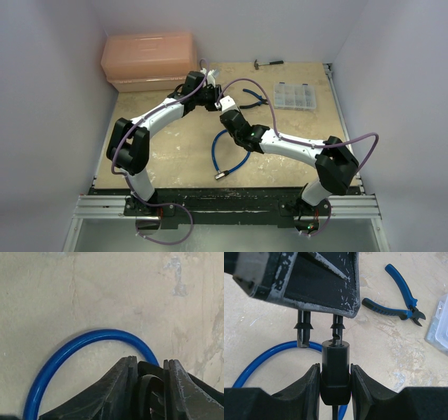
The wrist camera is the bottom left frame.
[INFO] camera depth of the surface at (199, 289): 0.386 meters
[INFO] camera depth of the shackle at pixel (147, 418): 0.121 meters
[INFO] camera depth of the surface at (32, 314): 0.263 meters
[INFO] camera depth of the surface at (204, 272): 0.388 meters
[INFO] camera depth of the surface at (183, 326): 0.374 meters
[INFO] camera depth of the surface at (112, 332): 0.302 meters
